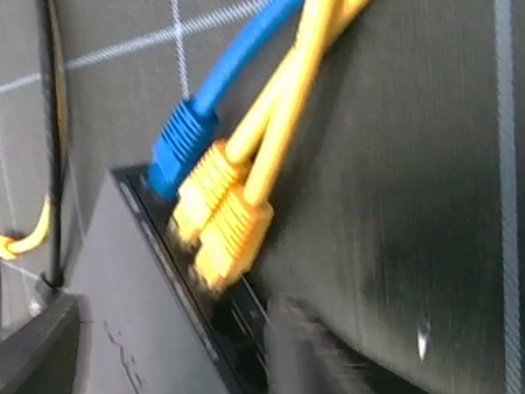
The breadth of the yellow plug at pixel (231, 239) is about 0.015 m.
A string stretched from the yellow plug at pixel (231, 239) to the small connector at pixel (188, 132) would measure 0.032 m.
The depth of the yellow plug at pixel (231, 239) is 0.163 m.
